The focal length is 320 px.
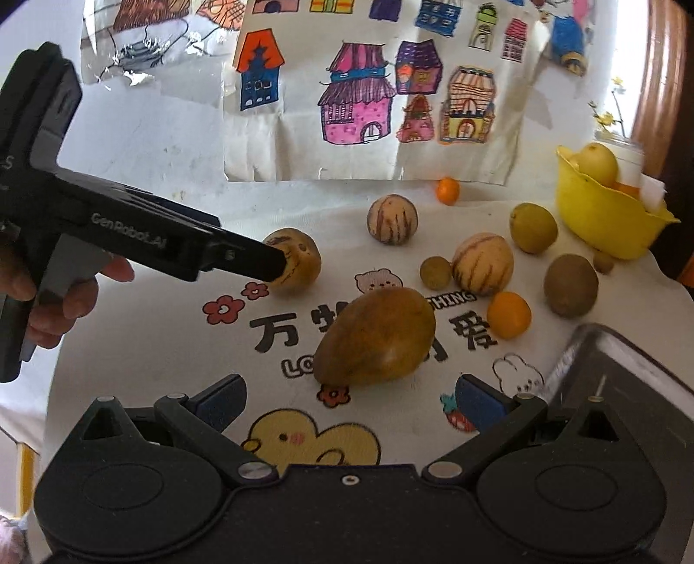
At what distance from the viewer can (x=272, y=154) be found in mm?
281

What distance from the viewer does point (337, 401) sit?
180mm

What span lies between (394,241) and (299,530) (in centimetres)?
27.7

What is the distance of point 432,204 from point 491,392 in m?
0.325

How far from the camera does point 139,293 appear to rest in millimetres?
231

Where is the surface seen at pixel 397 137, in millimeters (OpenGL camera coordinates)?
(49, 174, -315)

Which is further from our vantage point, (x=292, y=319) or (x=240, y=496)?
(x=292, y=319)

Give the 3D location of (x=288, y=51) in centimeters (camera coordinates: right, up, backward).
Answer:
(-5.7, 22.5, -22.6)

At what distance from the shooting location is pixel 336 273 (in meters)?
0.269

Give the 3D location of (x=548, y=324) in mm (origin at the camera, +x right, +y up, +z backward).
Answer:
(168, -21, -239)

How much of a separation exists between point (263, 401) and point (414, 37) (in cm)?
34.6

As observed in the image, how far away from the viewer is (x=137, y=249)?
96 mm

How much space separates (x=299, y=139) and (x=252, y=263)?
0.646 ft

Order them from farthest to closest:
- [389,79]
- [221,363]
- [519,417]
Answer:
[389,79], [221,363], [519,417]

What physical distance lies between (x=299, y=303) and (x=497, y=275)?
155 millimetres

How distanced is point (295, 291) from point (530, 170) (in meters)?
0.400

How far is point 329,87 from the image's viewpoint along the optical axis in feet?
0.862

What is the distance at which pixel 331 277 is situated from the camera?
0.867 feet

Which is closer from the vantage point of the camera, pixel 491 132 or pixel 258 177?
pixel 258 177

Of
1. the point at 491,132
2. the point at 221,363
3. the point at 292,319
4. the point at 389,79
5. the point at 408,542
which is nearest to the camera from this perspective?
the point at 408,542

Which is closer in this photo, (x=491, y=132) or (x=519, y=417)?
(x=519, y=417)

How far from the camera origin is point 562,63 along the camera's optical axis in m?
0.293

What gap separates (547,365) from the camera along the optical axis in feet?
0.677
